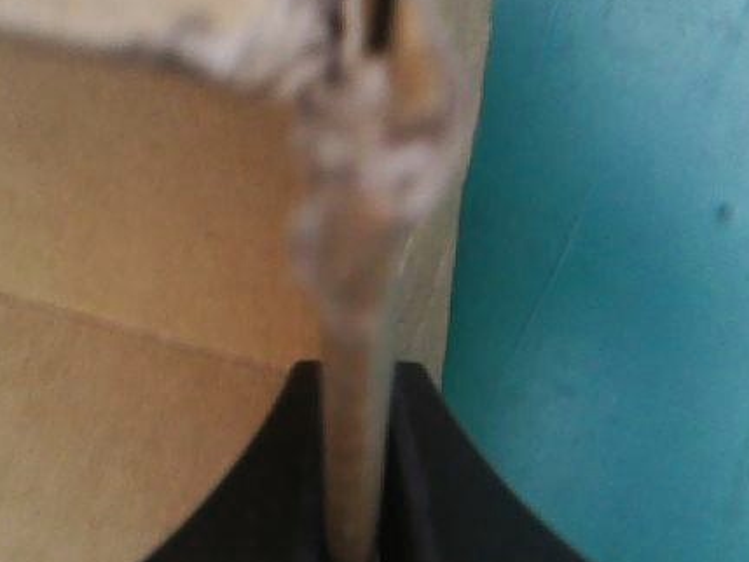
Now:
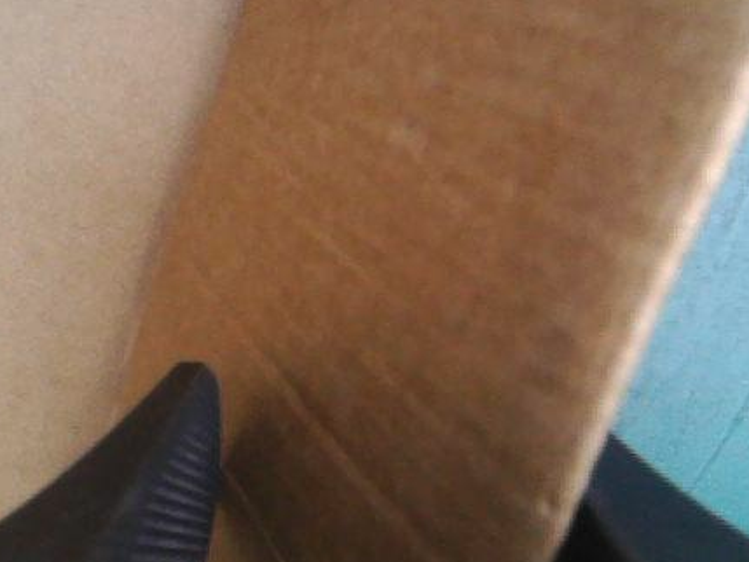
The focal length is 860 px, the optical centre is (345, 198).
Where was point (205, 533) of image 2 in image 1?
on the gripper
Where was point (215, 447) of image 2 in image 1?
on the gripper
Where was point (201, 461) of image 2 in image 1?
on the gripper
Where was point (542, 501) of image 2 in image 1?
moved
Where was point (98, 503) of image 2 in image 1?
on the gripper
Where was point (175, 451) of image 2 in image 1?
on the gripper
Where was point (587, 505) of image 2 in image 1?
on the gripper
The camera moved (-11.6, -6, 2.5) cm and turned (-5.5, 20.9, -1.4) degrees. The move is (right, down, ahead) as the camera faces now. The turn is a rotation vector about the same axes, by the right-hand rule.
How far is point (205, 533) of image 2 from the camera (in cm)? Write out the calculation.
In image 1: it moves with the camera, so can't triangulate
Depth by eye ~ 11.2 cm
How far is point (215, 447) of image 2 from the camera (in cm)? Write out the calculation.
In image 1: it moves with the camera, so can't triangulate
Depth by eye ~ 11.6 cm
